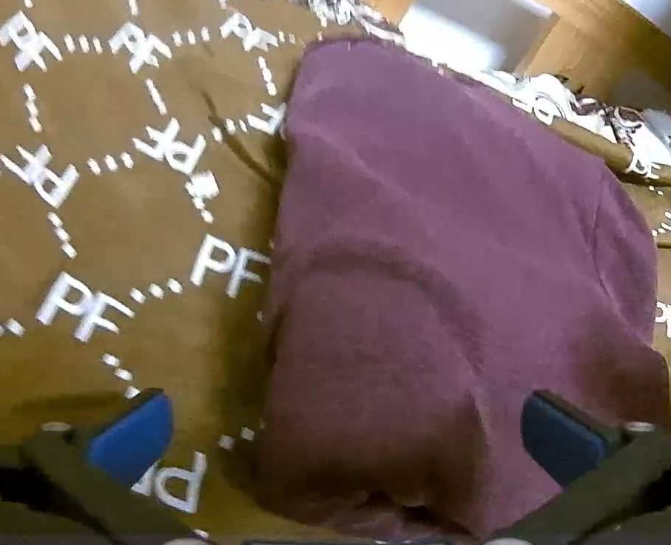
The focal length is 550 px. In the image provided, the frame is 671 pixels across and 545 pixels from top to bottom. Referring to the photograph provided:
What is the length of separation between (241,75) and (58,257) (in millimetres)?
156

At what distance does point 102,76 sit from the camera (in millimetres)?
262

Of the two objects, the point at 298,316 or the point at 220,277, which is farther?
the point at 220,277

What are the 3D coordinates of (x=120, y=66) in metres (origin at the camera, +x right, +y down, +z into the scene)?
(-0.119, -0.113, 0.271)

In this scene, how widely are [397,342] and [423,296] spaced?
0.89 inches

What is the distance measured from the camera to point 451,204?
0.26 meters

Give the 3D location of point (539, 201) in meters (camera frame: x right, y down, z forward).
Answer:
(0.109, -0.038, 0.278)

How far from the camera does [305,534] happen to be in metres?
0.18

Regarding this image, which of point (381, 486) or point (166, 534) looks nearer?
point (166, 534)

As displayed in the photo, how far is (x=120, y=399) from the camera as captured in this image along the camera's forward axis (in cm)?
18.1

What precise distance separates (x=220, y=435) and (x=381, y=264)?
0.09m

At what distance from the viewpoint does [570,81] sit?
53.2cm

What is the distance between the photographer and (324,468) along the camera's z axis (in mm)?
152

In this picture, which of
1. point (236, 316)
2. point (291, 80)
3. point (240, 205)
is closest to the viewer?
point (236, 316)

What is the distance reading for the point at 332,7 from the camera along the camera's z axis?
42.1 cm

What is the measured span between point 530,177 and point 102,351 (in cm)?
22.9

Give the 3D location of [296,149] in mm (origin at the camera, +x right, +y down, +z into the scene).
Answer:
(-19, -57, 252)

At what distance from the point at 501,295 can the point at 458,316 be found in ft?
0.12

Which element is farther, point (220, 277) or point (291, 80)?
point (291, 80)

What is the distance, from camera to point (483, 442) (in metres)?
0.16

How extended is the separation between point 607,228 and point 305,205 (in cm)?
17.9

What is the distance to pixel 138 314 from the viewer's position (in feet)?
0.69

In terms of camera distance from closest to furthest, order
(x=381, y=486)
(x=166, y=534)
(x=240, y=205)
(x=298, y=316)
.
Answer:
(x=166, y=534), (x=381, y=486), (x=298, y=316), (x=240, y=205)
